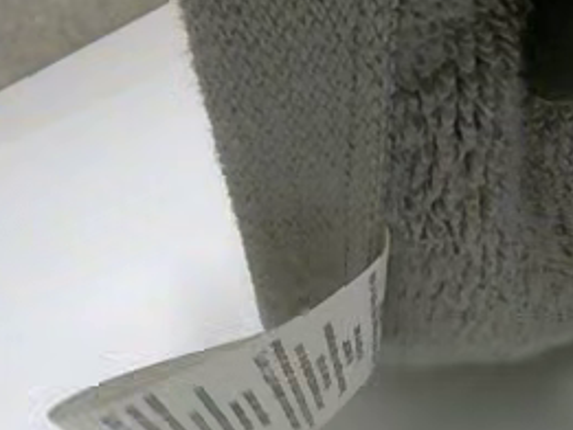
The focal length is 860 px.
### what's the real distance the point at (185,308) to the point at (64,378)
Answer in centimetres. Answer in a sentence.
The actual distance between the point at (185,308) and the point at (64,378) is close to 5.1 cm.

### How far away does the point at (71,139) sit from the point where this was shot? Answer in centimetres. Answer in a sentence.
Looking through the camera, the point at (71,139) is about 55.8 cm away.

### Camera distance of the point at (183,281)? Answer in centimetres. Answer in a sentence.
Seen from the camera, the point at (183,281) lies at a depth of 36.9 cm.

